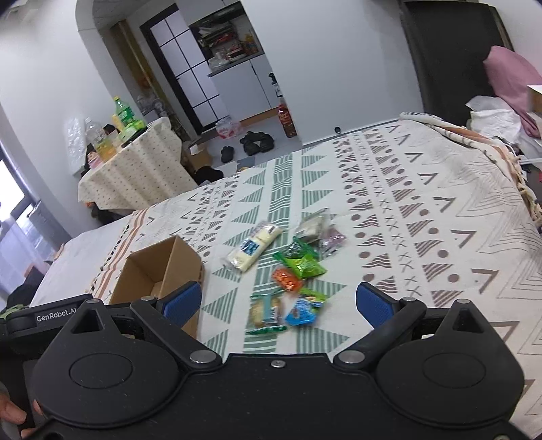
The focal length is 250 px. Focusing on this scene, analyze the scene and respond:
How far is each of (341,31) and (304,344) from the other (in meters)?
1.579

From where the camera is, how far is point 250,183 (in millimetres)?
711

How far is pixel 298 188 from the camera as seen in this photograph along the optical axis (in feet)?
1.944

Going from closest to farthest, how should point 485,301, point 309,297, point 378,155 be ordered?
point 485,301 → point 309,297 → point 378,155

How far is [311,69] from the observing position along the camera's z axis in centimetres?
133.8

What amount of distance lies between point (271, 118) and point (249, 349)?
8.670 ft

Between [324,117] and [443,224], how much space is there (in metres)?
1.399

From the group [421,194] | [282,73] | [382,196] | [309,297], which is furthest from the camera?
[282,73]

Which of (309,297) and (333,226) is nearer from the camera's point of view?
(309,297)

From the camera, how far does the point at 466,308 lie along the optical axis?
2.79 inches

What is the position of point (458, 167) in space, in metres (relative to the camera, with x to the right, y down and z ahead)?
(0.339, -0.104, 0.379)

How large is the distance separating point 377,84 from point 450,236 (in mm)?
1415

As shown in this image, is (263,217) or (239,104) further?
(239,104)

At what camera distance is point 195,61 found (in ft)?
8.779

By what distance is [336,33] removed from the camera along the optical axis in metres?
1.157

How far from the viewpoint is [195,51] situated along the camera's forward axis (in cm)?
258.3

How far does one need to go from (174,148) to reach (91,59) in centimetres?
122.3

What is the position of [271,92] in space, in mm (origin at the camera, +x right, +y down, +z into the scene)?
(-76, -1431, 2517)

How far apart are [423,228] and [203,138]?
320.3 cm

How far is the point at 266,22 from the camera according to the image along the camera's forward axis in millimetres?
1143

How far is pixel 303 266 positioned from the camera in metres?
0.363

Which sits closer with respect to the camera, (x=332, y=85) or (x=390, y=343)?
(x=390, y=343)

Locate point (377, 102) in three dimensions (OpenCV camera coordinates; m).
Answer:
(0.648, -0.789, 1.430)
